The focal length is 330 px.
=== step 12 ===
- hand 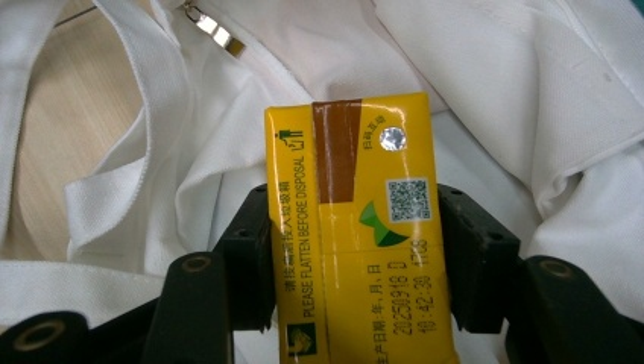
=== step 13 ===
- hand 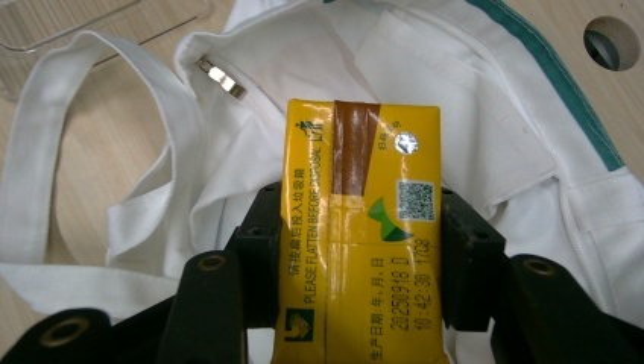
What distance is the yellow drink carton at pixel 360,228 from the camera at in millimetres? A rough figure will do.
76 mm.

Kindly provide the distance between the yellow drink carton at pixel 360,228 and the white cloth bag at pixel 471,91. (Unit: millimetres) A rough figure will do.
163 mm.

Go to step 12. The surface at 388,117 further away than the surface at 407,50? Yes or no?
No.

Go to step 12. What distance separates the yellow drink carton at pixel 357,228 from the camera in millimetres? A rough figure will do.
70 mm.

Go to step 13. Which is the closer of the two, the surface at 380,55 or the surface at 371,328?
The surface at 371,328.

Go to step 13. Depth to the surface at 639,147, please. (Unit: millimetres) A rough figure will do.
252 mm.

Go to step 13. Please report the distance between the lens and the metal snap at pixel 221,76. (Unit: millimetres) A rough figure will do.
205 mm.

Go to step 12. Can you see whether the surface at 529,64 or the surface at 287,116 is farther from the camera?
The surface at 529,64.

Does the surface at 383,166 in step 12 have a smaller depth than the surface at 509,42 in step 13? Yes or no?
Yes.

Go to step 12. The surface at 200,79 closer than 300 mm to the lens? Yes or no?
Yes.

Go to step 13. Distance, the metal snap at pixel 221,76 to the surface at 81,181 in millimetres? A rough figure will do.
116 mm.

